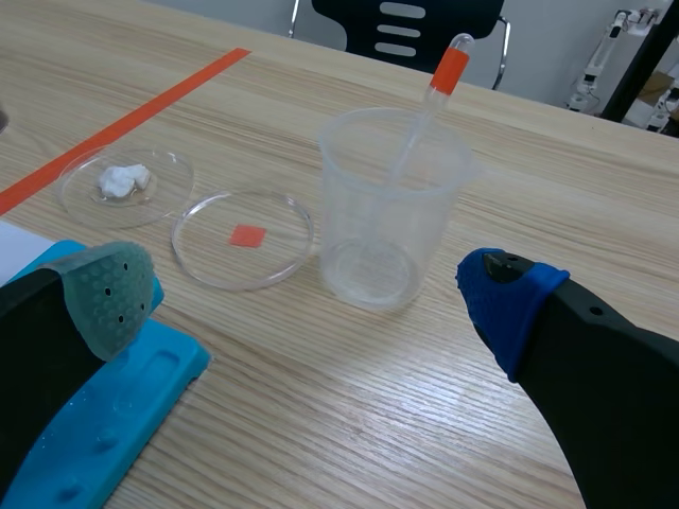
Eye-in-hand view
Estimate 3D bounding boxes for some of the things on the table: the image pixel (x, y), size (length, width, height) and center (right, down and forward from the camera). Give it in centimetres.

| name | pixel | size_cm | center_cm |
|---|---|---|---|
| clear plastic beaker | [381, 234] | [7.1, 6.7, 9.4] | [2.4, -2.0, 23.6] |

